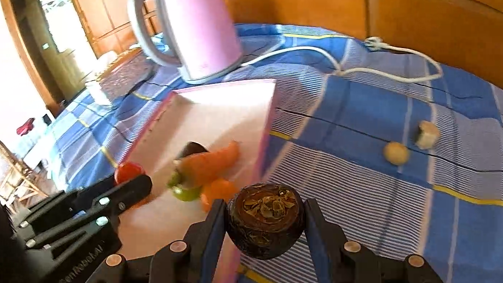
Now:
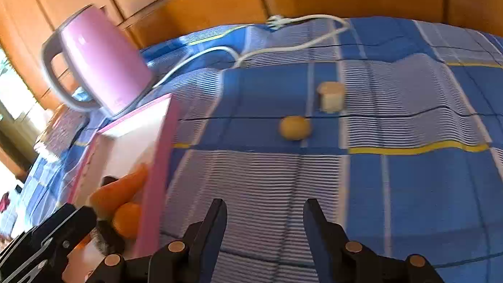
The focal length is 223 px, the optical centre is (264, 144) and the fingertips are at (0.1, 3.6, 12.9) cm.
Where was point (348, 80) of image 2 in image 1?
[438, 124]
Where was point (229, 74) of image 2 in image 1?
[333, 81]
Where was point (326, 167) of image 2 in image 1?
[415, 195]
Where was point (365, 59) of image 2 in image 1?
[450, 109]
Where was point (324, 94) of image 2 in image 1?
[424, 132]
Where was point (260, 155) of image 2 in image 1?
[362, 168]
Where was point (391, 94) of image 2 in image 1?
[467, 147]
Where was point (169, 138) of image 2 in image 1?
[270, 124]
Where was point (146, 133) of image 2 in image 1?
[236, 109]
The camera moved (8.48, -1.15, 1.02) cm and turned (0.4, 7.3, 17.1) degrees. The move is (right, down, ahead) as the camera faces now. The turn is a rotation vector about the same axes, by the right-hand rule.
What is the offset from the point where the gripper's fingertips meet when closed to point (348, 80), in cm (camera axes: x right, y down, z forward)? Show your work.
Same point in image 1: (438, 124)
Lens distortion: too large to triangulate
Estimated depth ≈ 25.5 cm
Right of the camera ≈ 10.4 cm
Down from the camera ≈ -8.1 cm
From the fingertips = (right, down, depth) - fingertips = (10.4, -8.1, 25.5) - (0.1, 3.6, 12.9) = (10.3, -11.7, 12.6) cm
Between the fingers? no
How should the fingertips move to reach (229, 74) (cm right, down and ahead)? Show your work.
Same point in image 1: (333, 81)
Lens distortion: too large to triangulate
Estimated depth ≈ 31.4 cm
Right of the camera ≈ -5.2 cm
Down from the camera ≈ -10.3 cm
From the fingertips = (right, down, depth) - fingertips = (-5.2, -10.3, 31.4) - (0.1, 3.6, 12.9) = (-5.3, -13.9, 18.5) cm
Between the fingers? no
